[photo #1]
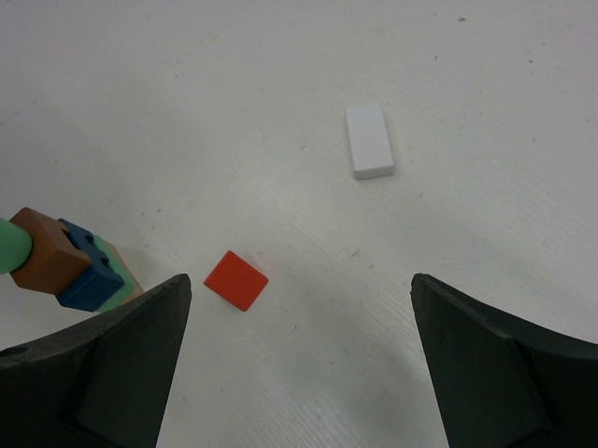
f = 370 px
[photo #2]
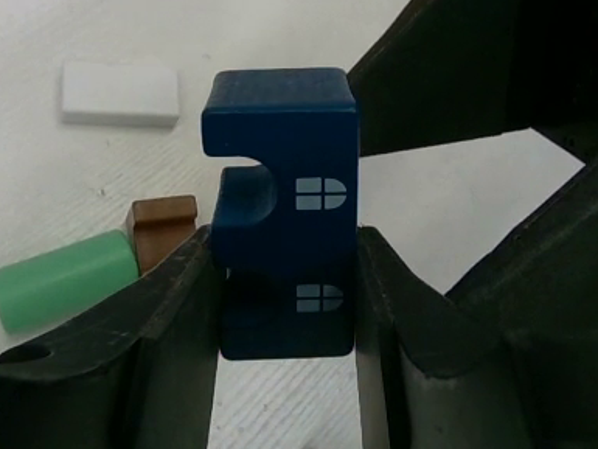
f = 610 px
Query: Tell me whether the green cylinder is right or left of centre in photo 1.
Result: left
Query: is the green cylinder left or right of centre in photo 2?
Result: left
